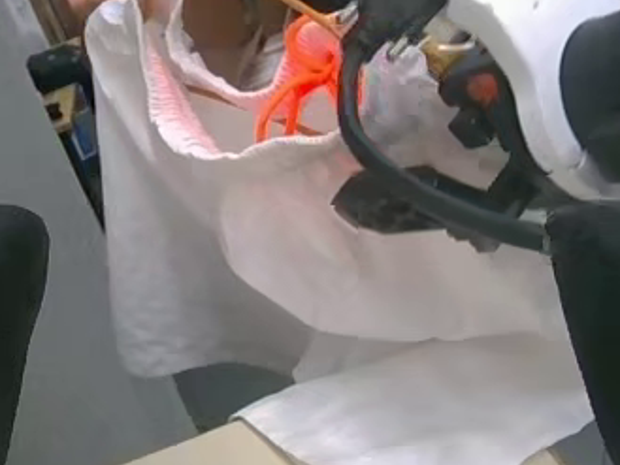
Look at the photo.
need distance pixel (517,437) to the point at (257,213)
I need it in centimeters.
The distance is about 16.2 cm.
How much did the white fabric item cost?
I can't tell what it cost from a photo.
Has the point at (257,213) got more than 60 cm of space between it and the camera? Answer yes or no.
no
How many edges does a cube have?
A cube has twelve edges.
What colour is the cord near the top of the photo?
The cord is bright orange.
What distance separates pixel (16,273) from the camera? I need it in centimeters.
It's 8.6 cm away.
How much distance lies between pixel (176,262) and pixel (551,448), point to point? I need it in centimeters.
Around 24.9 cm, point to point.
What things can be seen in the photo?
There is a large piece of white fabric with an orange cord, a black and white device with a curved black part, and two dark gripper fingers at the edges.
